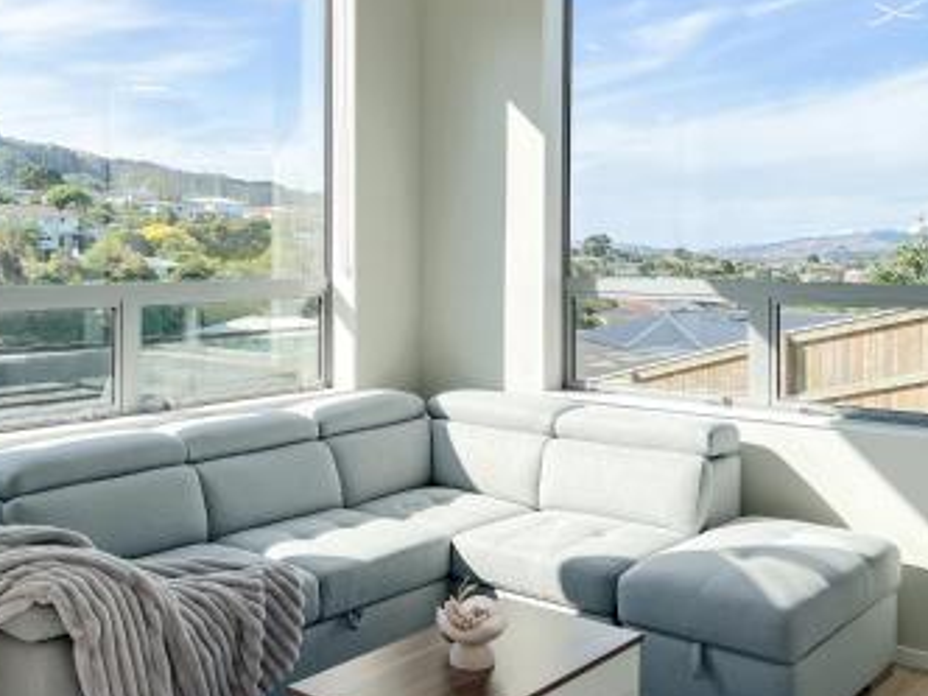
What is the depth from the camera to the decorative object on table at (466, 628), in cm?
262.7
